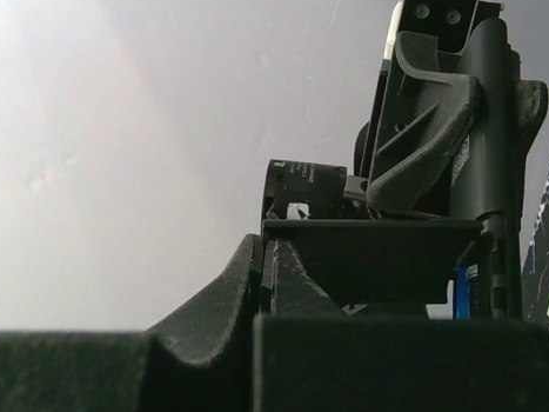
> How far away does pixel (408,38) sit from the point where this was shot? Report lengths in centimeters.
About 26.0 cm.
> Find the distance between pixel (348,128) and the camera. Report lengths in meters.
About 0.706 m.
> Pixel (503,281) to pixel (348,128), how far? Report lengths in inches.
About 23.0 in.
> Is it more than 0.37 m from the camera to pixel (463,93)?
No.
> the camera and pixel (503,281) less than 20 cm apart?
Yes.
